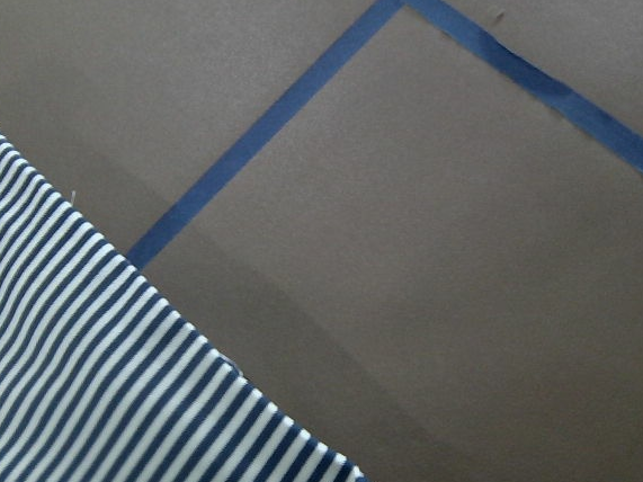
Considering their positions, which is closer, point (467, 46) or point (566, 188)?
point (566, 188)

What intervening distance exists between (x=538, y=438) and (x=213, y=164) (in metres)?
0.151

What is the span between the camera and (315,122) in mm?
203

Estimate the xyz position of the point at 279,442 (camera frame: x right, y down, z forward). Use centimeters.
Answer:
(-1.2, 6.0, 15.6)

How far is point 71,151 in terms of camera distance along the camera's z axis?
22.4 centimetres

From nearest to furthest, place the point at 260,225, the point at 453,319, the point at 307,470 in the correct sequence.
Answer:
the point at 307,470 → the point at 453,319 → the point at 260,225

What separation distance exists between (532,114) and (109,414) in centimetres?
17.6

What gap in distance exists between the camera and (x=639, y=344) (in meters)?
0.160

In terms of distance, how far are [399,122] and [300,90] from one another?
4.2 cm

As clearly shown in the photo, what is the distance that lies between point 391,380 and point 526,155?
91 millimetres

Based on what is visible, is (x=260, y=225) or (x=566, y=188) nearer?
(x=566, y=188)

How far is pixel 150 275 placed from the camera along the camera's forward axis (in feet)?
0.660

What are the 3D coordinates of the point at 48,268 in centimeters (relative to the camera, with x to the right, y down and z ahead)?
(-9.8, 1.0, 18.8)

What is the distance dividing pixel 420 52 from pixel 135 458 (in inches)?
6.86

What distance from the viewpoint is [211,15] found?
0.743ft

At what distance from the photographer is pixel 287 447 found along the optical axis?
0.509ft

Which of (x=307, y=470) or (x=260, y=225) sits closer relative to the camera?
(x=307, y=470)

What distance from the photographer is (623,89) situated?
0.180 m

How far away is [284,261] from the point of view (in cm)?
19.1

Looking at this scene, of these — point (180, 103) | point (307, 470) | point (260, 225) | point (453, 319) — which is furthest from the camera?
point (180, 103)

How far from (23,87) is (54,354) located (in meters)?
0.133

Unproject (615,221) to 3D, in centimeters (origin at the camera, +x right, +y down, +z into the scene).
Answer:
(9.7, -0.6, 17.0)

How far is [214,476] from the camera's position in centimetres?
15.5
